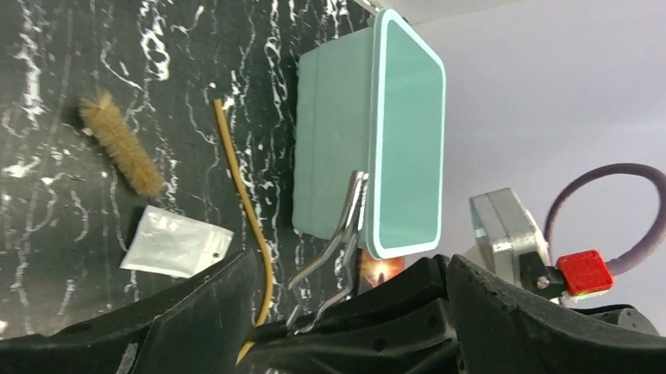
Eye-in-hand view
Seen from the camera, would moving rightward make the gripper's sideways miss of the brush at <100, 112> worse? -> yes
If you swept your eyes up from the bottom edge of the picture, which of the white packet at <179, 245> or the brush at <100, 112> would you come to first? -> the white packet
